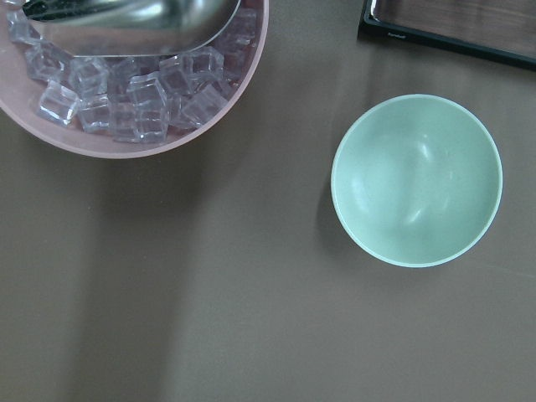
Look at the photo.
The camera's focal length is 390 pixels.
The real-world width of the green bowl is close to 13.6 cm.
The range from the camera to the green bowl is 35.2 cm.
